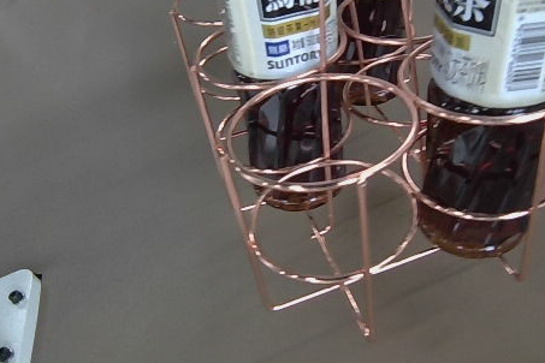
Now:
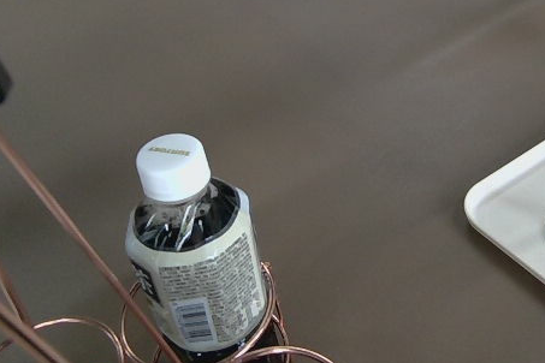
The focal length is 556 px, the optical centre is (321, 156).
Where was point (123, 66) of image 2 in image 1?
out of view
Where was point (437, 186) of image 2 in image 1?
hidden
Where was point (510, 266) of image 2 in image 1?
out of view
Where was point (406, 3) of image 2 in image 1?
out of view
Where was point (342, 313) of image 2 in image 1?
hidden
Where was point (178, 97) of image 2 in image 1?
out of view
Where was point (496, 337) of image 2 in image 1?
out of view
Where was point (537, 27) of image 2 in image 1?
out of view
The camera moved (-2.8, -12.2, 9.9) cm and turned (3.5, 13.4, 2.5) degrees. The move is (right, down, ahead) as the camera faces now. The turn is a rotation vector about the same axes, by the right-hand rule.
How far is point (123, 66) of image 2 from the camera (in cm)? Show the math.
In image 1: out of view, so can't triangulate
Depth by eye ≈ 78.8 cm
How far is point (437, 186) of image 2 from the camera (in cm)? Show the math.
In image 1: hidden, so can't triangulate
Depth by eye ≈ 50.2 cm
